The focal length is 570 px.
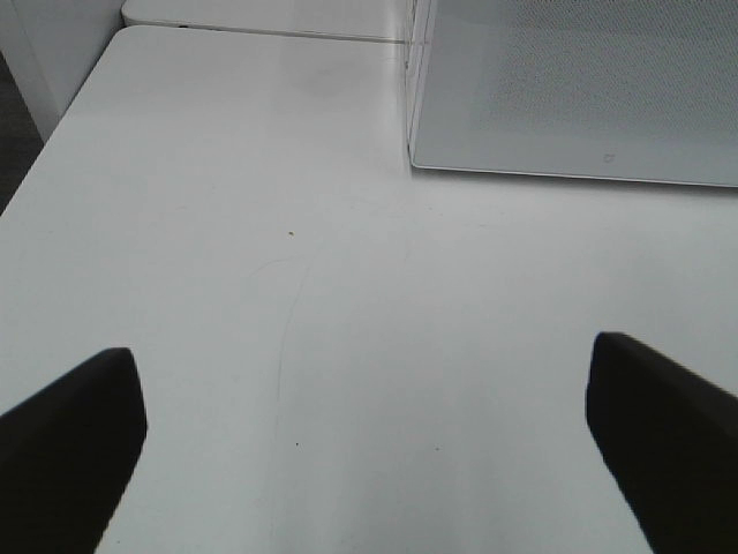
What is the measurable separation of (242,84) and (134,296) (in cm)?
30.0

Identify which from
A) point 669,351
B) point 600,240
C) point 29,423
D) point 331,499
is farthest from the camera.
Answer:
point 600,240

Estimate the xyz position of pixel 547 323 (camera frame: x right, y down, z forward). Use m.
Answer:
(0.141, 0.056, 0.447)

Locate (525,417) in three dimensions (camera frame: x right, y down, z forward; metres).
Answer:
(0.109, 0.114, 0.395)

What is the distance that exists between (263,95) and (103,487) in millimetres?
576

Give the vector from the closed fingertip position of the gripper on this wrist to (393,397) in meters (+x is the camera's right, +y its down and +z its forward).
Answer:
(0.019, 0.070, 0.278)

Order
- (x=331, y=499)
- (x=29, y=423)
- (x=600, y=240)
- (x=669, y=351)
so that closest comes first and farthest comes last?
(x=29, y=423) < (x=331, y=499) < (x=669, y=351) < (x=600, y=240)

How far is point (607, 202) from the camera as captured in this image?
1.772 ft

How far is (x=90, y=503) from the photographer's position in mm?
101

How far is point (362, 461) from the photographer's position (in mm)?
369

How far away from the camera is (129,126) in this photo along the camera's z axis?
58.6 centimetres

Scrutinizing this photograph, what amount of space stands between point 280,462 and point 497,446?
14.3cm

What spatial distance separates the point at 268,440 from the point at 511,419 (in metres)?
0.165

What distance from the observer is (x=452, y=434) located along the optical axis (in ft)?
1.260

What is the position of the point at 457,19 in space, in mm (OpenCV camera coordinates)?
(66, -171, 421)

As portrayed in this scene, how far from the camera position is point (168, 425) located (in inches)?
14.94

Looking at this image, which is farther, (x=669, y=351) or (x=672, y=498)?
(x=669, y=351)

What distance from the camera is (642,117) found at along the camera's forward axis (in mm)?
489

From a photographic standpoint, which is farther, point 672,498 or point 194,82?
point 194,82

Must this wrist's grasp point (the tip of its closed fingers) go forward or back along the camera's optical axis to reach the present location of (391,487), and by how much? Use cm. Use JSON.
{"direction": "forward", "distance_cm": 23.8}

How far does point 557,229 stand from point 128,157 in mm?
411

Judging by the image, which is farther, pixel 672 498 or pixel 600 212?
pixel 600 212

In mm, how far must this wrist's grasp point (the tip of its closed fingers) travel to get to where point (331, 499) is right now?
262

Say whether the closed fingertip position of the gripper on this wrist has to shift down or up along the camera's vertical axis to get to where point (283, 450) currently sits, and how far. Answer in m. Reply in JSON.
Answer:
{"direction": "down", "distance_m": 0.097}

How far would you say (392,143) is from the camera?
23.08 inches

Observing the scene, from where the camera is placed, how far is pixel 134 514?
34.2 centimetres

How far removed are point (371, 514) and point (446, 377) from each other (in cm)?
10.8
